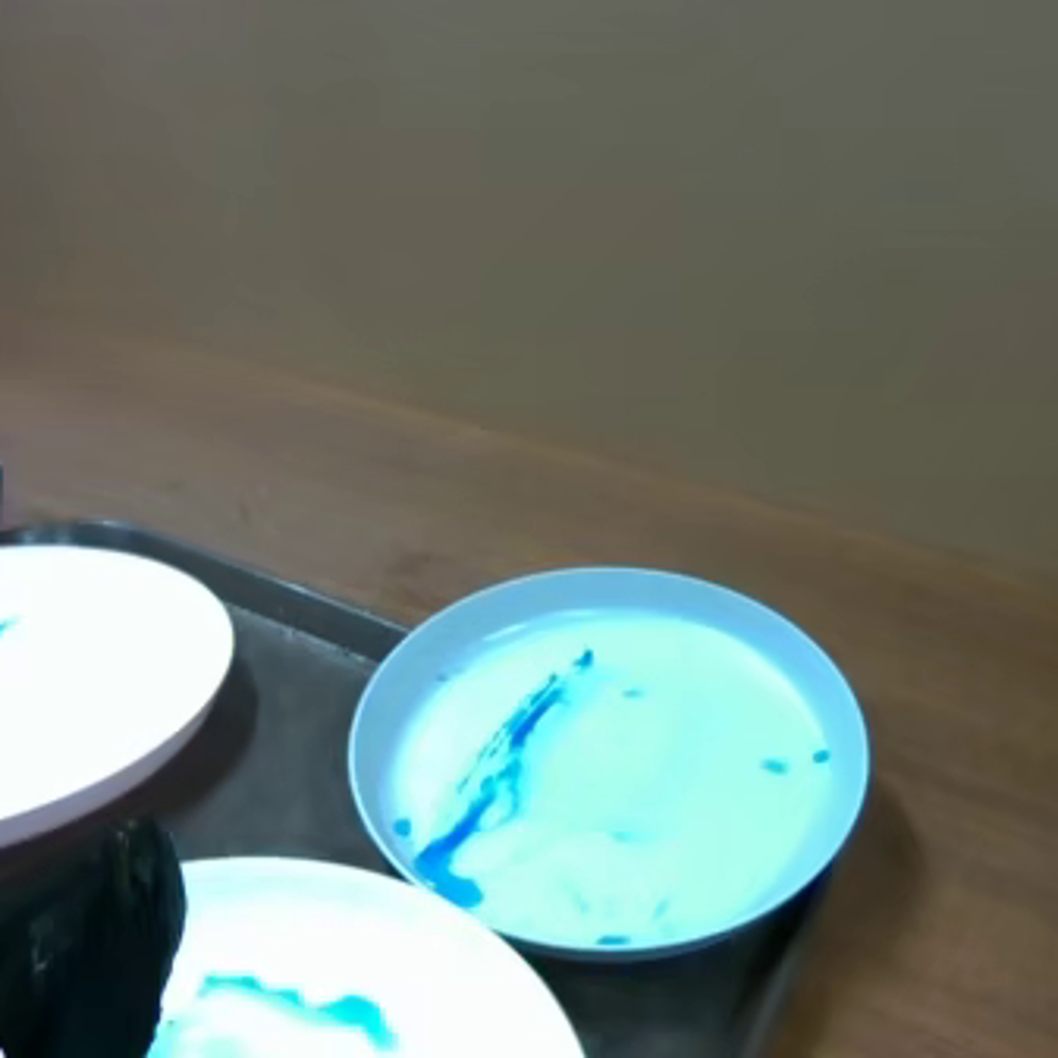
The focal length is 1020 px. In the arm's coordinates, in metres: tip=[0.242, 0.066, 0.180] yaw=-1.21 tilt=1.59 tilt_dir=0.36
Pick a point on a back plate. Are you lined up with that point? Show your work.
Back plate: pixel (610, 758)
Going straight down, the gripper lands: below the picture
Error right in the picture: about -0.002 m
Error up in the picture: about 0.233 m
Picture right, in the arm's axes = (cos(yaw), sin(yaw)) = (cos(-1.21), sin(-1.21)) = (0.353, -0.936)
Picture up, in the arm's axes = (-sin(yaw), cos(yaw)) = (0.936, 0.353)
Move = error right * picture right + error up * picture up = -0.002 * (0.353, -0.936) + 0.233 * (0.936, 0.353) = (0.217, 0.084) m
New position = tip + move = (0.242, 0.066) + (0.217, 0.084) = (0.459, 0.150) m
Length of the move = sqrt(0.217^2 + 0.084^2) = 0.233 m
Lined up (within 0.02 m)? 0.233 >= 0.02, so no
